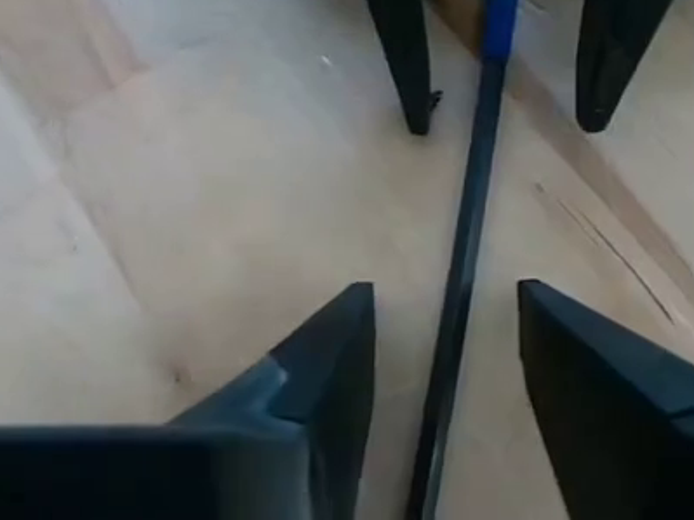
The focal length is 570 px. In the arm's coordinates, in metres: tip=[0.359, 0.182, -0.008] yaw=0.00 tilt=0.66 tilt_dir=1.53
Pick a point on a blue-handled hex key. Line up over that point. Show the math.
Blue-handled hex key: pixel (465, 225)
Going straight down, the gripper lands at: (449, 305)
Gap right in the picture ~ 0.004 m
Gap up in the picture ~ 0.017 m
Picture right, in the arm's axes = (cos(yaw), sin(yaw)) = (cos(0.00), sin(0.00)) = (1.000, 0.000)
Picture up, in the arm's axes = (-sin(yaw), cos(yaw)) = (0.000, 1.000)
Move = gap right * picture right + gap up * picture up = 0.004 * (1.000, 0.000) + 0.017 * (0.000, 1.000) = (0.004, 0.017) m
Goal = tip + move = (0.359, 0.182) + (0.004, 0.017) = (0.363, 0.199) m
Distance to move = sqrt(0.004**2 + 0.017**2) = 0.017 m
Lined up to begin with (within 0.02 m)? 0.017 < 0.02, so yes
